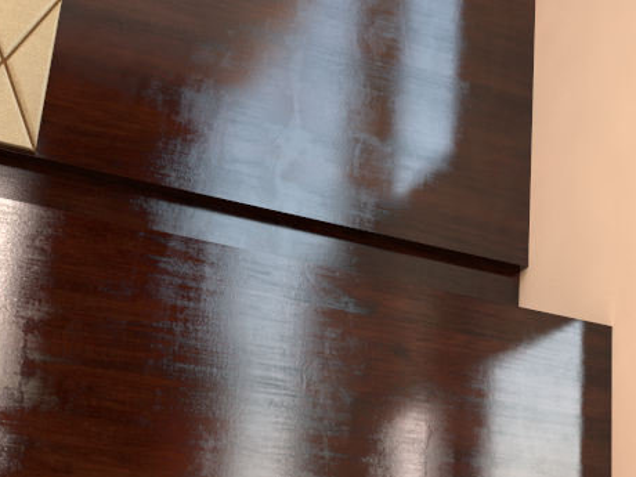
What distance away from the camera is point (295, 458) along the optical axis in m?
3.46

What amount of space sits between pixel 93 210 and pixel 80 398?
3.45 feet

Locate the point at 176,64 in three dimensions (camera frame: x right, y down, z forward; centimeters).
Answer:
(-50, -62, 445)

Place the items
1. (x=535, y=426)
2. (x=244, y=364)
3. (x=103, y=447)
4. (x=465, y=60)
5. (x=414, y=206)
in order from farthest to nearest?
(x=465, y=60) > (x=414, y=206) > (x=535, y=426) > (x=244, y=364) > (x=103, y=447)

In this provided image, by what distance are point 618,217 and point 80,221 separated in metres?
1.78

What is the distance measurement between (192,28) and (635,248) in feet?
5.81

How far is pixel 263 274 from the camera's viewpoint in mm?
3628

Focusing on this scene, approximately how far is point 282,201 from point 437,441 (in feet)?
3.85

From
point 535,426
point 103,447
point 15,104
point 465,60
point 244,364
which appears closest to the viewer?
point 103,447

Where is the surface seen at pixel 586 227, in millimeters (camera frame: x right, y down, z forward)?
(950, -40, 4294)

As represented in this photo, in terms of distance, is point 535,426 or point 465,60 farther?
point 465,60

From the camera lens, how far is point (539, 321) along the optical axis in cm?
390

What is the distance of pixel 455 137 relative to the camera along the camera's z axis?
4.76 metres

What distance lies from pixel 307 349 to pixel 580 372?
3.04 feet

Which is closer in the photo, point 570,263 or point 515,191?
point 570,263

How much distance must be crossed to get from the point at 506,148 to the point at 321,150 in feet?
2.57

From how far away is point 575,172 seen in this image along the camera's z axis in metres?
4.46

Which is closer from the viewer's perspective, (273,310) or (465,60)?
(273,310)

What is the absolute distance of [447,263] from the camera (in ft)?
15.2

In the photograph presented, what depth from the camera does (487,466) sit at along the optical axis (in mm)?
3658

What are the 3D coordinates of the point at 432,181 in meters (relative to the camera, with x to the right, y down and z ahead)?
(0.43, -0.21, 4.65)

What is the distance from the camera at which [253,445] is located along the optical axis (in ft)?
11.3

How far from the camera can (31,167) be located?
420 cm
